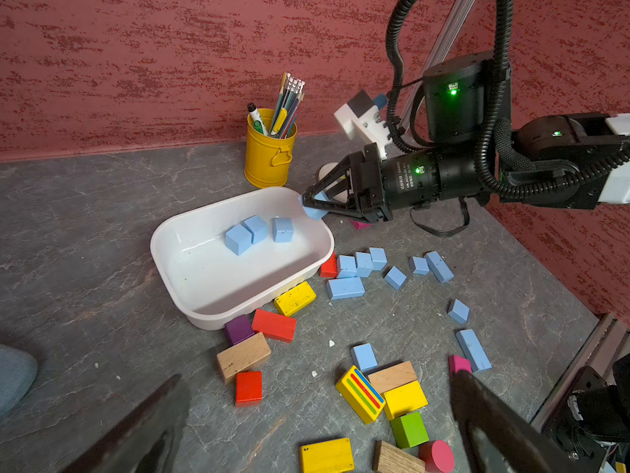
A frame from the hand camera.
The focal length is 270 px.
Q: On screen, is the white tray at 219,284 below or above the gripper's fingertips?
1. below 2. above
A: 2.
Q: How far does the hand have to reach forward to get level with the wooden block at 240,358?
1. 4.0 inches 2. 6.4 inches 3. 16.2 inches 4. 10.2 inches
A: 2.
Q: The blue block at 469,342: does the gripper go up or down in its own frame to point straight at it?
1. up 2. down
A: 2.
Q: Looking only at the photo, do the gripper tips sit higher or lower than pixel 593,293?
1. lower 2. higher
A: 1.
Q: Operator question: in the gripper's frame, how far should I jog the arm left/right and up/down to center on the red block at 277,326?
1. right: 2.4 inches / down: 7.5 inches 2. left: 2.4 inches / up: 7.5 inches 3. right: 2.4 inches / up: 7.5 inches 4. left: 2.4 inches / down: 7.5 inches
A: 4.
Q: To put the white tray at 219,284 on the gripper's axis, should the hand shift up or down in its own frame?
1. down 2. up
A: 1.
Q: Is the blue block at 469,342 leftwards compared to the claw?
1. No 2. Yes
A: 1.
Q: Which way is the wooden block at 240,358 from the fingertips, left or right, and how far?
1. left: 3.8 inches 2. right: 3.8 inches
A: 1.
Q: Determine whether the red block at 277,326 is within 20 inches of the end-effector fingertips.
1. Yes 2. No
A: 1.
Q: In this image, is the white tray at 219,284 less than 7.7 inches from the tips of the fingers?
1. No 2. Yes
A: 1.
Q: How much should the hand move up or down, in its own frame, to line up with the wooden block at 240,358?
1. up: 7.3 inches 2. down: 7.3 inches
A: 2.
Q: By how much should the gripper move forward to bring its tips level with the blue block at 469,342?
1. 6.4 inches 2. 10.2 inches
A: 2.
